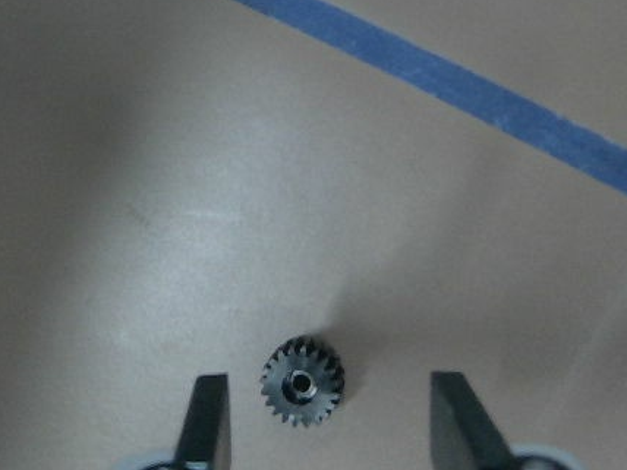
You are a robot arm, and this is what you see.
Would moving the gripper 0.012 m in its pointing direction leave it still before the bearing gear? True or false? Answer: True.
